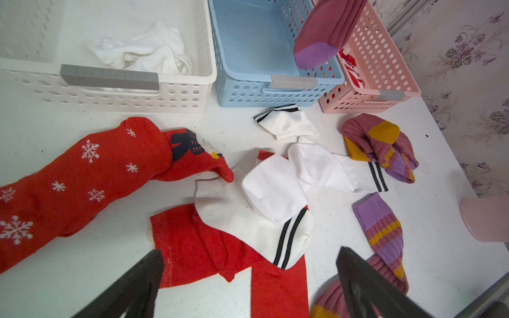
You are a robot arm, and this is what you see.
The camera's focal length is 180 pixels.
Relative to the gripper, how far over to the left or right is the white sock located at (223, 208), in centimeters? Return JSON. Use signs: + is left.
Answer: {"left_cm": 3.5}
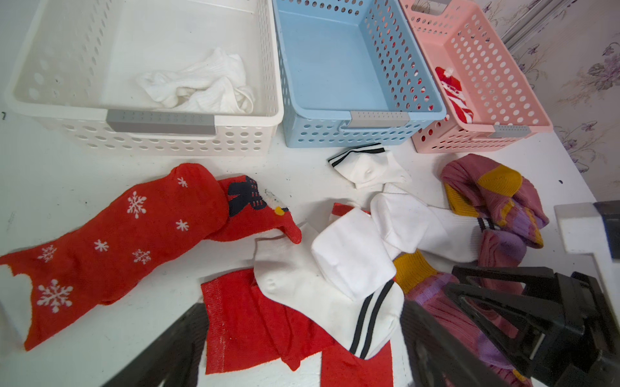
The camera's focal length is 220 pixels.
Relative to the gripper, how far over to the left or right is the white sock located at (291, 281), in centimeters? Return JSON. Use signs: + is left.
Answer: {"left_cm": 1.5}
